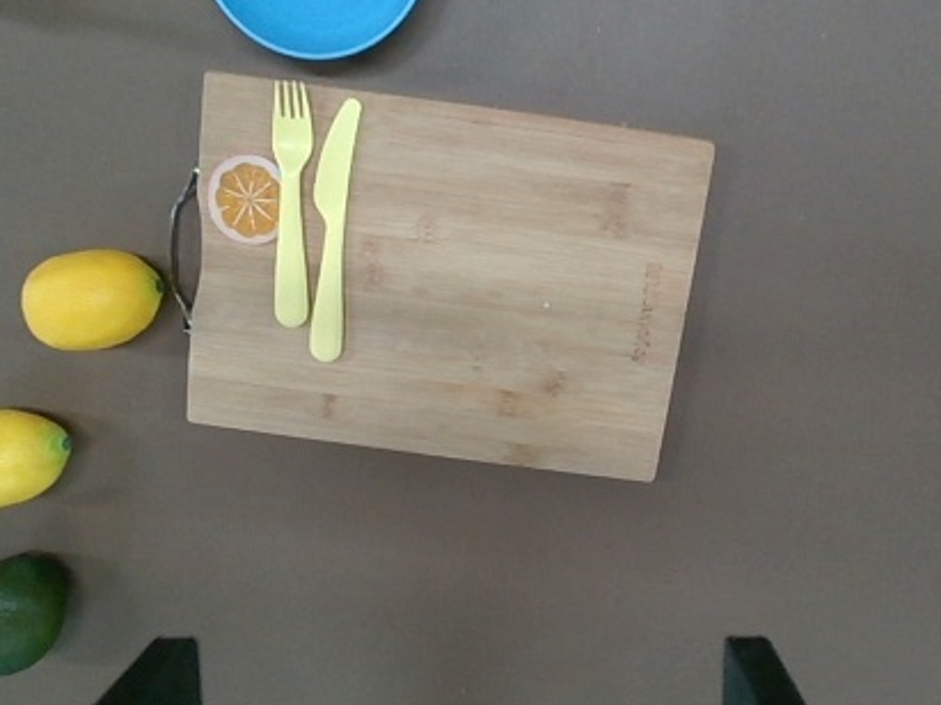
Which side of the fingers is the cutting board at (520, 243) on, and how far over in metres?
right: 0.010
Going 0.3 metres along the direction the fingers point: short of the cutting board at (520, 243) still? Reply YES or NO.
YES.
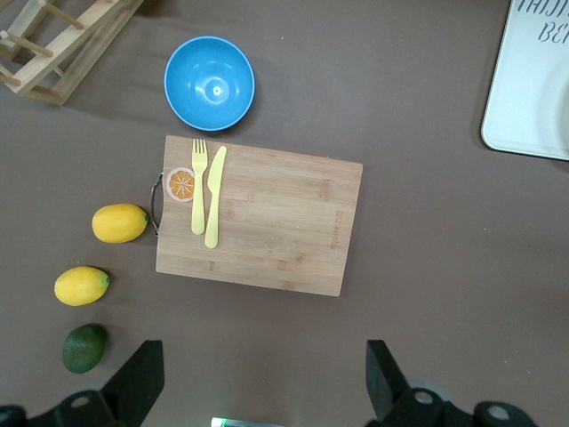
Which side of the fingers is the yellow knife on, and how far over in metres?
left: 0.111
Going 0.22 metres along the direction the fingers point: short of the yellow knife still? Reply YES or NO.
YES.
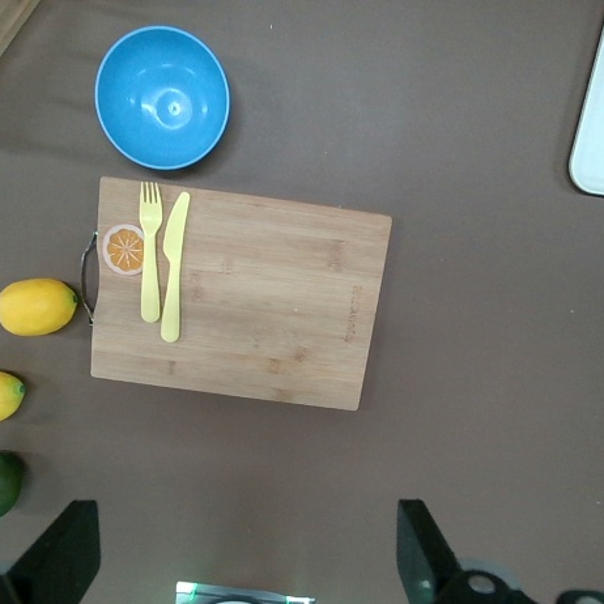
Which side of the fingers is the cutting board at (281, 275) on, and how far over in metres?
right: 0.010
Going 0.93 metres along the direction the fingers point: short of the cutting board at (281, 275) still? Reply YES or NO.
NO.
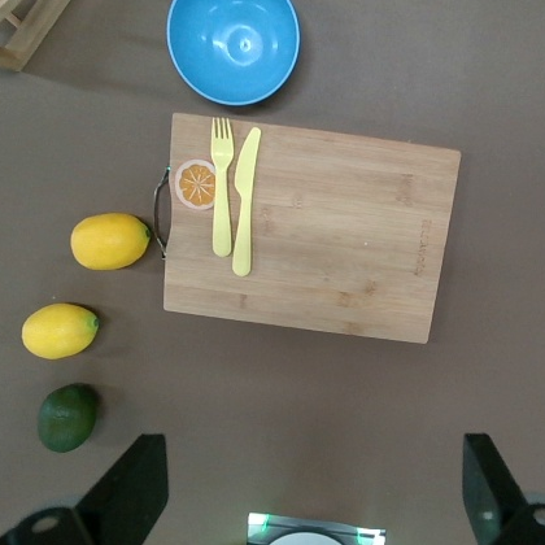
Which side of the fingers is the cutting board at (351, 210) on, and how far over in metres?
right: 0.013
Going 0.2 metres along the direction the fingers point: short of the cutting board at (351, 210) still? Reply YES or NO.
YES.
